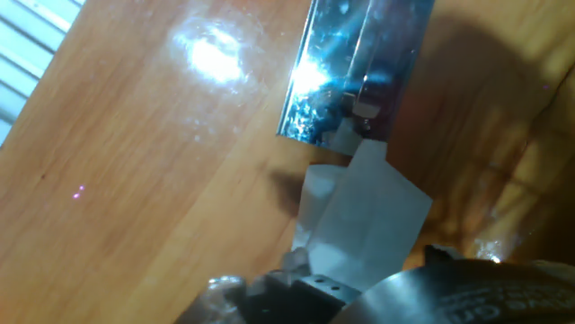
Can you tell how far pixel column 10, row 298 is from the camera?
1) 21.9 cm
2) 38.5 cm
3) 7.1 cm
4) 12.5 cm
2) 38.5 cm
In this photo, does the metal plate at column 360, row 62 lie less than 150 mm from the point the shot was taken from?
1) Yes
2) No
2) No
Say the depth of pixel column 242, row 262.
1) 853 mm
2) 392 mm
2) 392 mm
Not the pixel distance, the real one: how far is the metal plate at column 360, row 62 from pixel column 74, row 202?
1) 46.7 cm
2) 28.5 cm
2) 28.5 cm
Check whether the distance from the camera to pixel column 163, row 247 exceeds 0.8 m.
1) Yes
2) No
2) No
